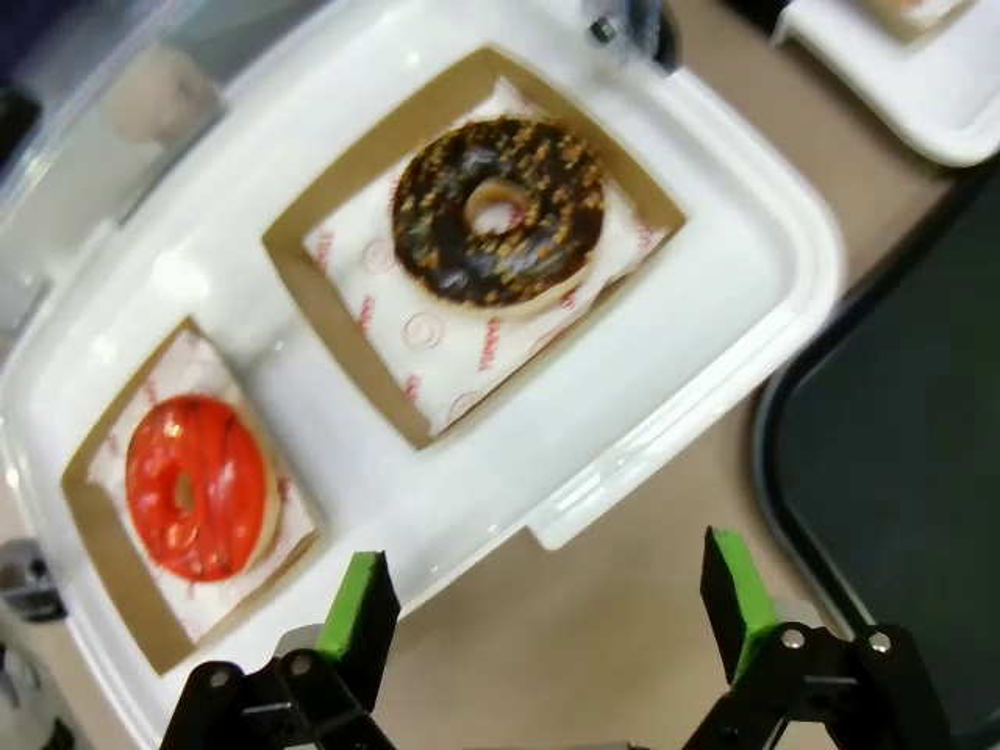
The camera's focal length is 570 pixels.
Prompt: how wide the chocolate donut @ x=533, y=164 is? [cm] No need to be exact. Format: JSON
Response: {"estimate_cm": 9}

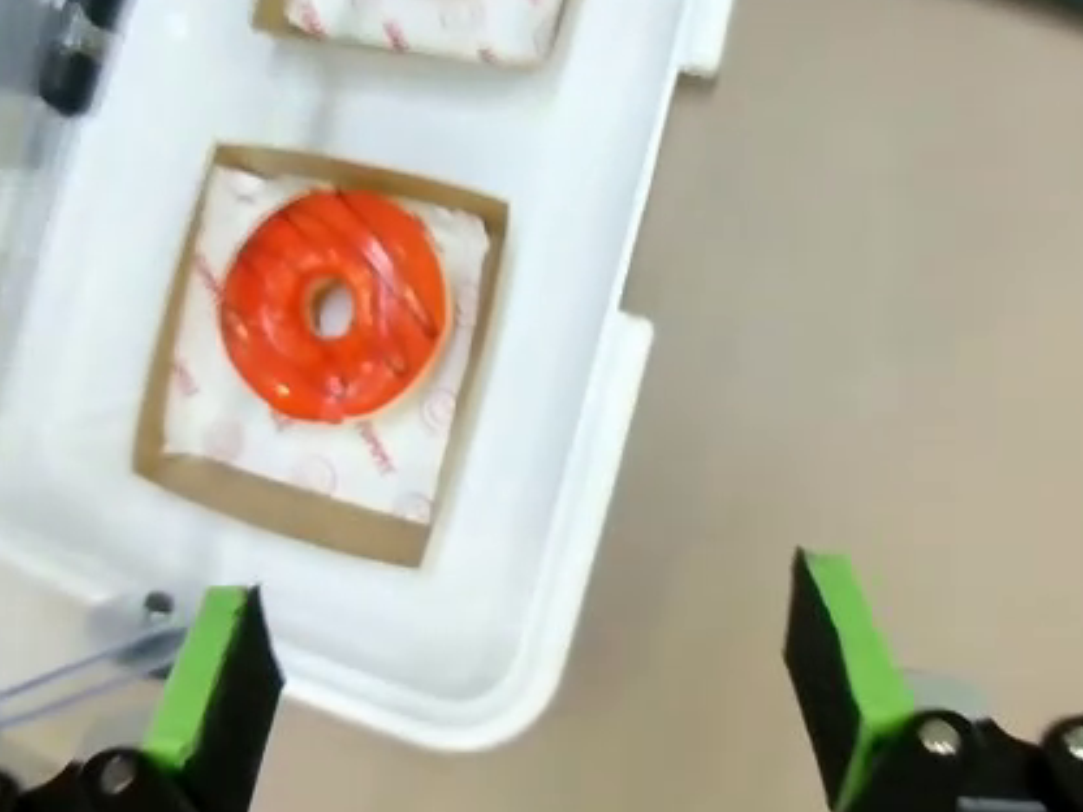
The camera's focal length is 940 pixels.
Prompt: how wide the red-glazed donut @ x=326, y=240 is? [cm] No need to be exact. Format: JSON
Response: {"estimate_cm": 9}

